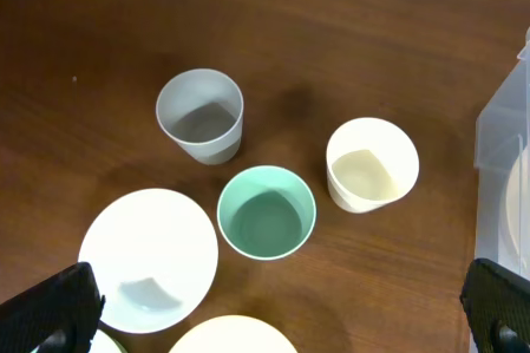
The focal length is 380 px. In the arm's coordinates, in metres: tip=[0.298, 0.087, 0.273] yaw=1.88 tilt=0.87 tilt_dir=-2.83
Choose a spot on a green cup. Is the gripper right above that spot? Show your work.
Green cup: pixel (267, 203)
Spot straight below the gripper: (284, 307)
Offset right in the image ≈ -0.018 m
Offset up in the image ≈ 0.096 m
Image right, in the arm's axes = (cos(yaw), sin(yaw)) = (cos(1.88), sin(1.88)) = (-0.304, 0.953)
Image up, in the arm's axes = (-sin(yaw), cos(yaw)) = (-0.953, -0.304)
Move = offset right × image right + offset up × image up = -0.018 × (-0.304, 0.953) + 0.096 × (-0.953, -0.304) = (-0.086, -0.046) m
New position = tip + move = (0.298, 0.087) + (-0.086, -0.046) = (0.212, 0.041) m
Length of the move = √((-0.086)² + (-0.046)²) = 0.098 m
Lined up (within 0.02 m)? 0.098 ≥ 0.02, so no
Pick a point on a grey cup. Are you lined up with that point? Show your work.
Grey cup: pixel (198, 104)
Spot straight below the gripper: (284, 307)
Offset right in the image ≈ -0.090 m
Offset up in the image ≈ 0.191 m
Image right, in the arm's axes = (cos(yaw), sin(yaw)) = (cos(1.88), sin(1.88)) = (-0.304, 0.953)
Image up, in the arm's axes = (-sin(yaw), cos(yaw)) = (-0.953, -0.304)
Move = offset right × image right + offset up × image up = -0.090 × (-0.304, 0.953) + 0.191 × (-0.953, -0.304) = (-0.155, -0.144) m
New position = tip + move = (0.298, 0.087) + (-0.155, -0.144) = (0.143, -0.057) m
Length of the move = √((-0.155)² + (-0.144)²) = 0.212 m
Lined up (within 0.02 m)? 0.212 ≥ 0.02, so no
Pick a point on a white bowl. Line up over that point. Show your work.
White bowl: pixel (149, 249)
Spot straight below the gripper: (284, 307)
Offset right in the image ≈ -0.134 m
Offset up in the image ≈ 0.051 m
Image right, in the arm's axes = (cos(yaw), sin(yaw)) = (cos(1.88), sin(1.88)) = (-0.304, 0.953)
Image up, in the arm's axes = (-sin(yaw), cos(yaw)) = (-0.953, -0.304)
Move = offset right × image right + offset up × image up = -0.134 × (-0.304, 0.953) + 0.051 × (-0.953, -0.304) = (-0.008, -0.143) m
New position = tip + move = (0.298, 0.087) + (-0.008, -0.143) = (0.290, -0.056) m
Length of the move = √((-0.008)² + (-0.143)²) = 0.143 m
Lined up already (within 0.02 m)? 0.143 ≥ 0.02, so no
